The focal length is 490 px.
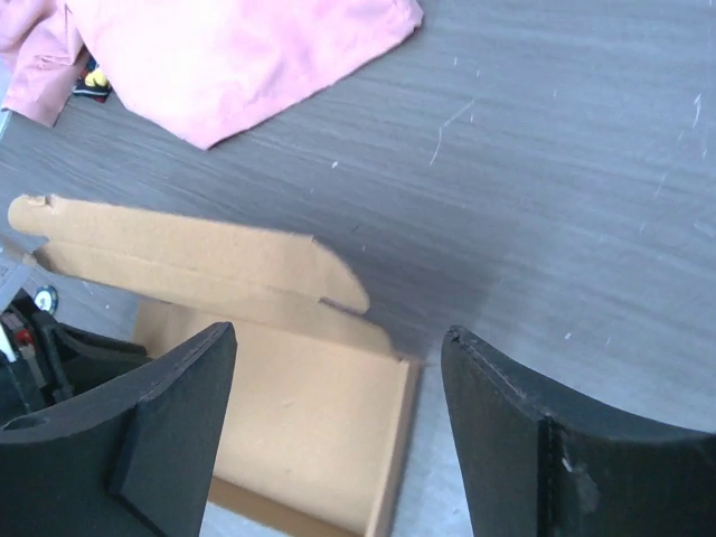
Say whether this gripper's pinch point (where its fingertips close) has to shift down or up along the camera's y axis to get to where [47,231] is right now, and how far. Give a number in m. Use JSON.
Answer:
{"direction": "up", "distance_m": 0.042}

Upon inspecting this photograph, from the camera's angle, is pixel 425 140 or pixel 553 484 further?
pixel 425 140

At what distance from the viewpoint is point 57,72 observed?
52.5 cm

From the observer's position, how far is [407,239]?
0.359m

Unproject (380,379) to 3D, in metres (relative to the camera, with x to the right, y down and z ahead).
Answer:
(0.016, 0.080, 0.347)

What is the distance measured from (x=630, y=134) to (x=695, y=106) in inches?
1.49

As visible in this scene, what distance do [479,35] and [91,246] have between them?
0.307 m

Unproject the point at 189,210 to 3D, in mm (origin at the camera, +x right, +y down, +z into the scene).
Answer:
(-157, -54, 446)

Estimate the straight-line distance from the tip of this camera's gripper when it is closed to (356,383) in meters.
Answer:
0.215

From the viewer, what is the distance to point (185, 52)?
0.441 metres

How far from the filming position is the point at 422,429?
0.330 m

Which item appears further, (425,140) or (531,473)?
(425,140)

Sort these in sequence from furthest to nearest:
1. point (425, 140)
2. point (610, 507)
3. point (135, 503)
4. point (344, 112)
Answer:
point (344, 112), point (425, 140), point (135, 503), point (610, 507)

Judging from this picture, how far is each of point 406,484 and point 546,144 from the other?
0.821 feet

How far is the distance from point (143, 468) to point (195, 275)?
160mm

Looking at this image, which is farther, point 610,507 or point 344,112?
point 344,112

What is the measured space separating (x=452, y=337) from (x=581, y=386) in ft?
0.657

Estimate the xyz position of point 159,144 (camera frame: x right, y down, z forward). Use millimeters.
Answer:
(-198, -123, 477)

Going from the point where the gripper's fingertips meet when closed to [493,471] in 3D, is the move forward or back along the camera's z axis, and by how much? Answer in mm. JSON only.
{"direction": "back", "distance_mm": 48}

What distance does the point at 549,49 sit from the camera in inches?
13.51

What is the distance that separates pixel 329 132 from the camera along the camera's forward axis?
402 millimetres

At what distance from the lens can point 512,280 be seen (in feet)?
1.066

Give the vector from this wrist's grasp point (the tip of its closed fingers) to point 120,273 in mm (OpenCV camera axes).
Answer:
(-126, -17, 118)

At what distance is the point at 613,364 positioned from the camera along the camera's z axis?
0.964ft

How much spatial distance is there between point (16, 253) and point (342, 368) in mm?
224

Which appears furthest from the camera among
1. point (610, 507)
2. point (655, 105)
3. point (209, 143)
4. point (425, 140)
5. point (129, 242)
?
point (209, 143)

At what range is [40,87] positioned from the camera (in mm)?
525
